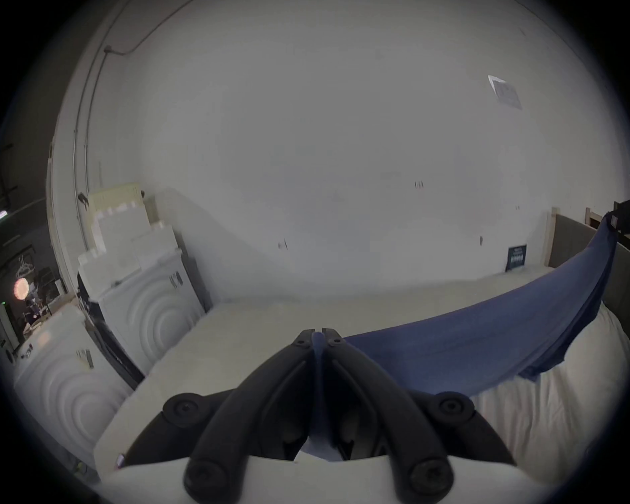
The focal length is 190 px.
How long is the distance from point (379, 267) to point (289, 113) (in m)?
0.802

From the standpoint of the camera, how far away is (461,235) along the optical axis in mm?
709

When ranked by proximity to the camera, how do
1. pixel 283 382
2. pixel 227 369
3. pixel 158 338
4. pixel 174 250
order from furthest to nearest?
pixel 174 250 → pixel 158 338 → pixel 227 369 → pixel 283 382

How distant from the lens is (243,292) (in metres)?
1.052

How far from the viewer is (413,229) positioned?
0.753 m

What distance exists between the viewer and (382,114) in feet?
2.008

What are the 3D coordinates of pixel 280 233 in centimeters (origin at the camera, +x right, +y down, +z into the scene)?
(-16.2, -8.8, 88.0)

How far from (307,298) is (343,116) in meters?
0.857

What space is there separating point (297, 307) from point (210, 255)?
0.613m

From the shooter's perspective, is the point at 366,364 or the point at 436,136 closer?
the point at 366,364

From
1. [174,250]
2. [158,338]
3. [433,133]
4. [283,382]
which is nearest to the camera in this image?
[283,382]

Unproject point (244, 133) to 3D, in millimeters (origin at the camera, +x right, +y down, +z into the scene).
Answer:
(-334, -558, 741)

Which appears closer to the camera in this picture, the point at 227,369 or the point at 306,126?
the point at 227,369

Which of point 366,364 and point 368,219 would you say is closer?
point 366,364

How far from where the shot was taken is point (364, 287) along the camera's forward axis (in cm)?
88.7

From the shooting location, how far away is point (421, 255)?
781 millimetres

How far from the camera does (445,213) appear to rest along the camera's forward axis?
697 millimetres

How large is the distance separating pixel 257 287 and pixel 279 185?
0.561 metres

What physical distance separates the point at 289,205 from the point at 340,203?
229 millimetres

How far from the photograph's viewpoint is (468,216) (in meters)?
0.672

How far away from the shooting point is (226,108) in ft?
2.313

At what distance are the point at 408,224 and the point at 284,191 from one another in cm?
55.7

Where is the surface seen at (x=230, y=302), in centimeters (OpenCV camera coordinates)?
(-45.8, 27.4, 94.2)
